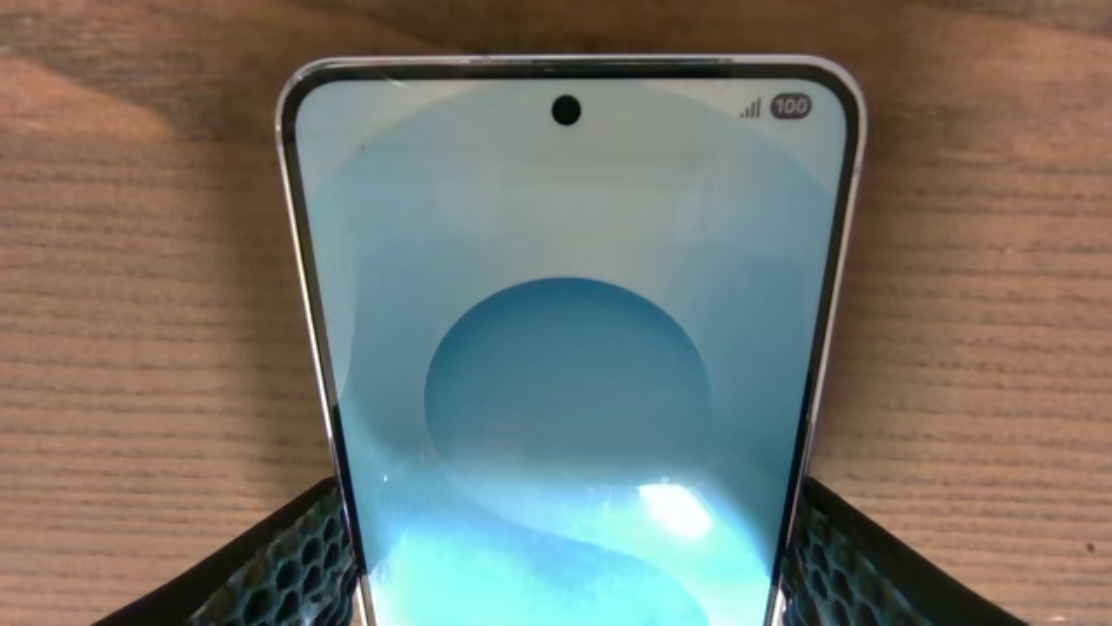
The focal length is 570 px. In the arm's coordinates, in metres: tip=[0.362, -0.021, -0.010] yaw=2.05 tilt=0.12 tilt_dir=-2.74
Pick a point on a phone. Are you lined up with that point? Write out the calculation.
Phone: pixel (569, 214)
Spot straight below the gripper: (554, 513)
Gap right in the image ~ 0.002 m
Gap up in the image ~ 0.051 m
Image right, in the arm's axes = (cos(yaw), sin(yaw)) = (cos(2.05), sin(2.05)) = (-0.461, 0.887)
Image up, in the arm's axes = (-sin(yaw), cos(yaw)) = (-0.887, -0.461)
Move = gap right * image right + gap up * image up = 0.002 * (-0.461, 0.887) + 0.051 * (-0.887, -0.461) = (-0.046, -0.022) m
New position = tip + move = (0.362, -0.021) + (-0.046, -0.022) = (0.316, -0.043) m
Distance to move = sqrt((-0.046)**2 + (-0.022)**2) = 0.051 m
Lined up (within 0.02 m)? 0.051 >= 0.02, so no
